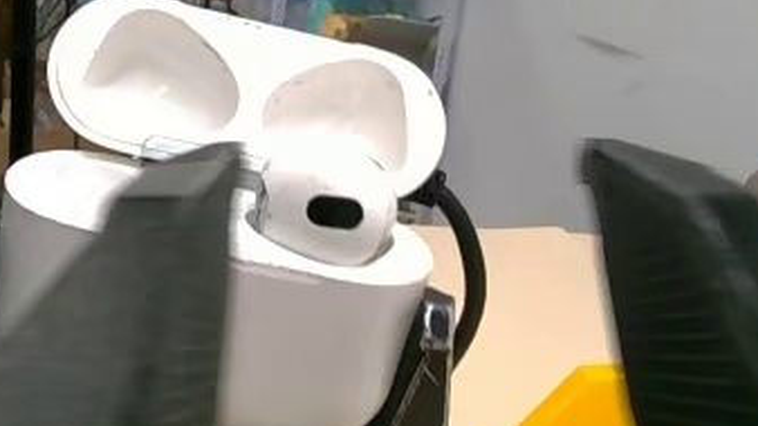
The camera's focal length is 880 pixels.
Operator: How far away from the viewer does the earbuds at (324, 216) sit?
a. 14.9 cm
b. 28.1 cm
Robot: a
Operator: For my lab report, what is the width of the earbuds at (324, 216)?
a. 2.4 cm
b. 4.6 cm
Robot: a
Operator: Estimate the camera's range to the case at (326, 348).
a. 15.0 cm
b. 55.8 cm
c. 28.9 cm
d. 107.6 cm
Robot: a
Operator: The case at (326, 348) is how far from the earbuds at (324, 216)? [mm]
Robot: 23 mm
